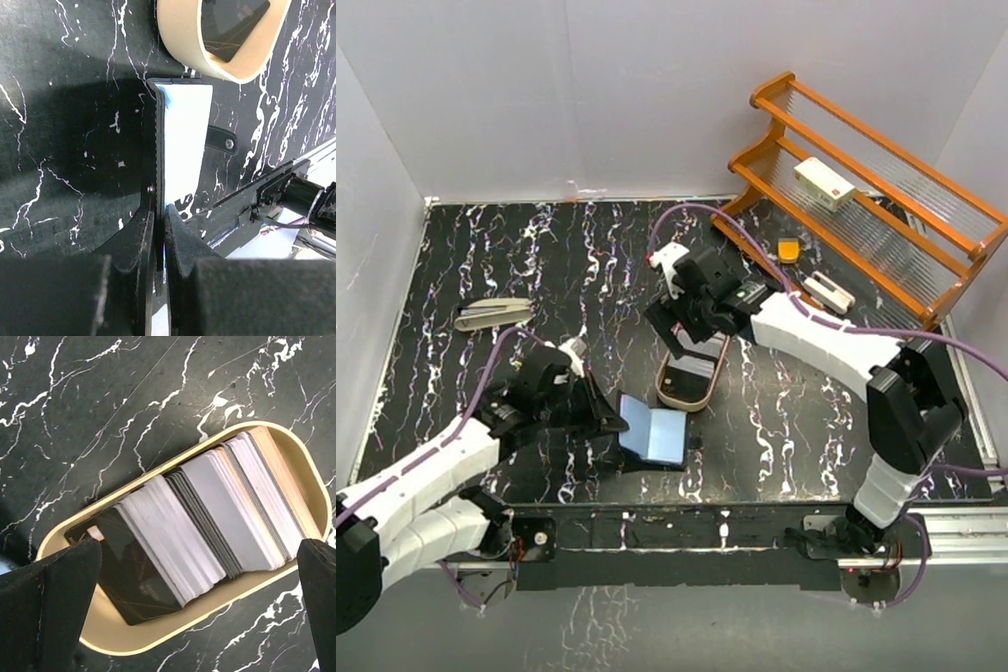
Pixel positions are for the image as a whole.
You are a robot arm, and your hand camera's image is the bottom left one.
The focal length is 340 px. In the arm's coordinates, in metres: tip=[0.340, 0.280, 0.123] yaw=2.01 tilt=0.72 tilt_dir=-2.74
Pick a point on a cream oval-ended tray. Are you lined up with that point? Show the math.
Cream oval-ended tray: pixel (139, 635)
Where the gripper would land if it went straight down: (197, 513)
Error right in the image ≈ -0.041 m
Error up in the image ≈ -0.090 m
Image right, in the arm's axes = (cos(yaw), sin(yaw)) = (cos(2.01), sin(2.01)) = (-0.425, 0.905)
Image up, in the arm's axes = (-sin(yaw), cos(yaw)) = (-0.905, -0.425)
Move = error right * image right + error up * image up = -0.041 * (-0.425, 0.905) + (-0.090) * (-0.905, -0.425) = (0.099, 0.001) m
Target = tip + move = (0.340, 0.280) + (0.099, 0.001) = (0.439, 0.281) m
Length of the move = sqrt(0.099^2 + 0.001^2) = 0.099 m
Lined up (within 0.02 m)? 0.099 >= 0.02, so no
